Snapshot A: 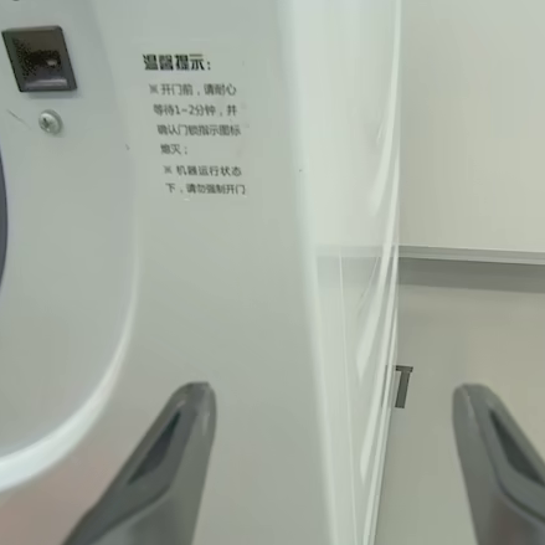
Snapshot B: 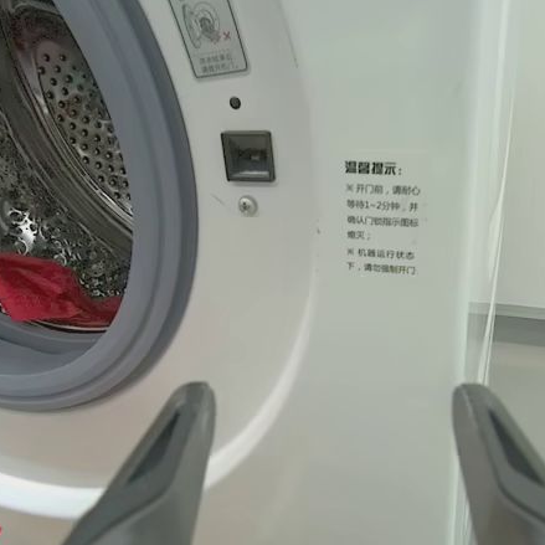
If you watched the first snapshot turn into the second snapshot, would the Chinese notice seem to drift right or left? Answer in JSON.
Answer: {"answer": "right"}
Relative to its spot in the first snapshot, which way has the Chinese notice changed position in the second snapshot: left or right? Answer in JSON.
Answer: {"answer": "right"}
